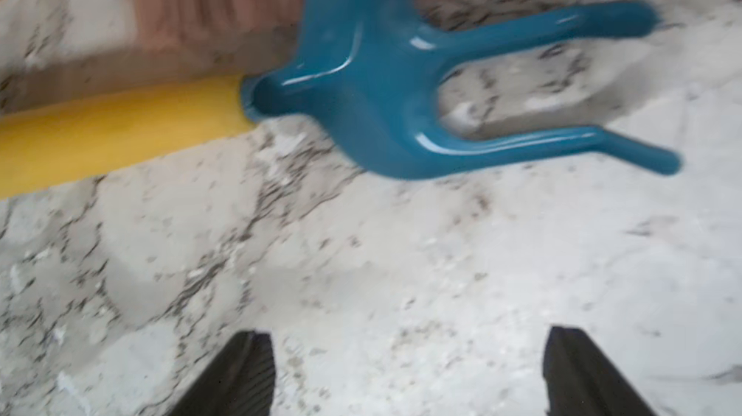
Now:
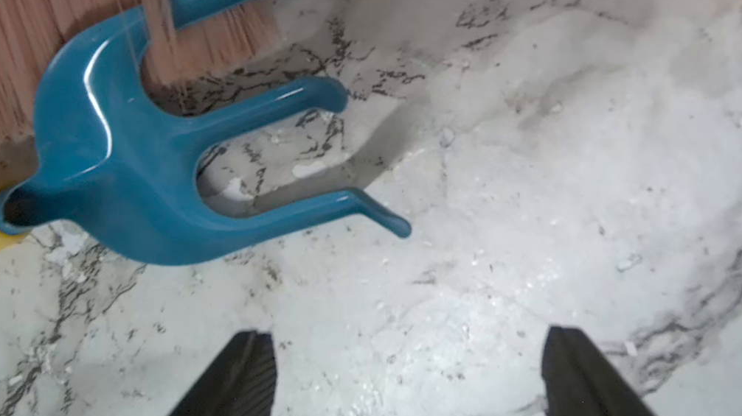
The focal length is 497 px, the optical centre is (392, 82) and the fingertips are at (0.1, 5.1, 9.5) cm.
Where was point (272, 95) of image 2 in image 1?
[544, 18]
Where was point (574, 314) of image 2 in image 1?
out of view
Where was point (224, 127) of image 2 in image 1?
[479, 46]
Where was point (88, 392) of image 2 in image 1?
[267, 295]
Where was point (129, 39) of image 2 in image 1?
out of view
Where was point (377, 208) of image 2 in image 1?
[634, 143]
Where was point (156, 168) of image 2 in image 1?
[400, 78]
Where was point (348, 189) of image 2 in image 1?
[589, 126]
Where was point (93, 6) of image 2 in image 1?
out of view
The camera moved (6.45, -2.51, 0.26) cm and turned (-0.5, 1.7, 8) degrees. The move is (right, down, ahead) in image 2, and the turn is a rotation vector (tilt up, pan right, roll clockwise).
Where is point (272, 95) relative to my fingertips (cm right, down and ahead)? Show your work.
Match in image 1: (544, 18)
Lens distortion: small
With the camera's turn undone = (544, 18) rotated by (0.5, -1.7, -8) degrees = (518, -5)
Disparity in x = 518 - 272 = 246 px
Pixels from centre = 518 - 392 = 126 px
Depth = (focal length * move right - pixels from centre * move ahead) / disparity = (497 * 6.45 - 126 * 0.26) / 246 = (3205.65 - 32.76) / 246 = 3172.89 / 246 = 12.9 cm
Right of the camera = (x - centre x) * depth / focal length = (272 - 392) * 12.9 / 497 = -3.1 cm
Down from the camera = (y - centre y) * depth / focal length = (95 - 82) * 12.9 / 497 = 0.3 cm
From the fingertips = (right, down, depth) - fingertips = (-3.1, 0.3, 12.9) - (0.1, 5.1, 9.5) = (-3.2, -4.8, 3.4) cm
Between the fingers? no
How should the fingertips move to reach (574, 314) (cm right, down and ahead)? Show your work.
Match in image 1: out of view, so can't triangulate
Depth: about 14.4 cm
Right of the camera: about 5.3 cm
Down from the camera: about 6.3 cm
From the fingertips = (right, down, depth) - fingertips = (5.3, 6.3, 14.4) - (0.1, 5.1, 9.5) = (5.2, 1.2, 4.9) cm
Between the fingers? no
